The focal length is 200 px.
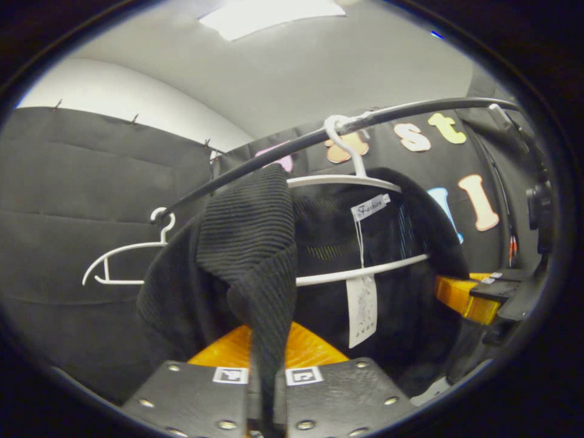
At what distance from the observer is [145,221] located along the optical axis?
2.433ft

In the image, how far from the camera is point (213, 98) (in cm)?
194.0

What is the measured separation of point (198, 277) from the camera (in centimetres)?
11.2

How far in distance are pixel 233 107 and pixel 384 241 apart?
9.222 ft

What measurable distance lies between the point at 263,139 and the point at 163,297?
137.3 centimetres

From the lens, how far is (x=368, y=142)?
1.002m

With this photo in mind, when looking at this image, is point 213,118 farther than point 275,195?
Yes

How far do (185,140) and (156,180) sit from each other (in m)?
0.511

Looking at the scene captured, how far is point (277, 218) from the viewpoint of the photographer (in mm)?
118

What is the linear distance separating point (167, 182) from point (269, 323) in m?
1.131

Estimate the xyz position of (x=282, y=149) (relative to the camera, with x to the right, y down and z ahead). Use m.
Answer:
(-0.011, -0.107, 0.248)

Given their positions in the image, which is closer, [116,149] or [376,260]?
[376,260]

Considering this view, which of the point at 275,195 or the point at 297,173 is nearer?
the point at 275,195

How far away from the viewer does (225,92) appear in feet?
6.182

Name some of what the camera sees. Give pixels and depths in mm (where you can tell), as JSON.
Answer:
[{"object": "black ribbed knit garment", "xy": [249, 243], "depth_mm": 111}, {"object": "black rail", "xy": [267, 161]}]

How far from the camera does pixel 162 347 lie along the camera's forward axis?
91mm

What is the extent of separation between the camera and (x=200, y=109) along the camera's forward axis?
189.0 cm

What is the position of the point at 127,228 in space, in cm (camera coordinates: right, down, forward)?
(-72.8, 4.7, 63.9)
